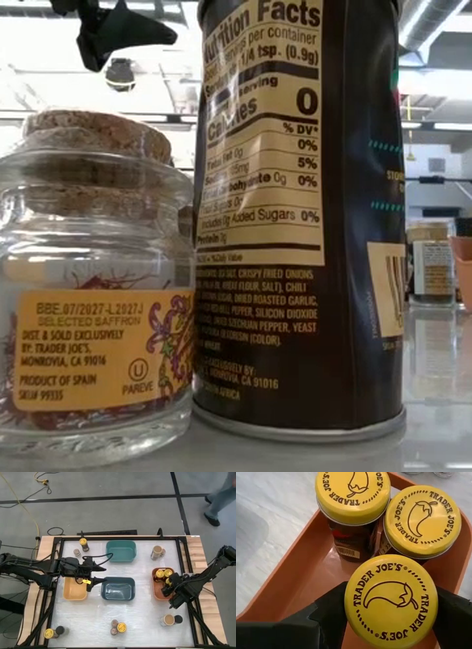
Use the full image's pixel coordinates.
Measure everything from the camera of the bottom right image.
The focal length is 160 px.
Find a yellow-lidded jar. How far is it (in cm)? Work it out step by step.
Location: (390, 601)
Endpoints: (344, 601), (437, 601)
Span in pixels = 437 - 344 = 93 px
Physical span: about 4.6 cm
Depth = focal length * physical span / span in pixels = 160 * 4.6 / 93 = 7.9 cm
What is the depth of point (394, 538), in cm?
10.0
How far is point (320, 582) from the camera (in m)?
0.19
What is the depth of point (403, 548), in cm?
10.0
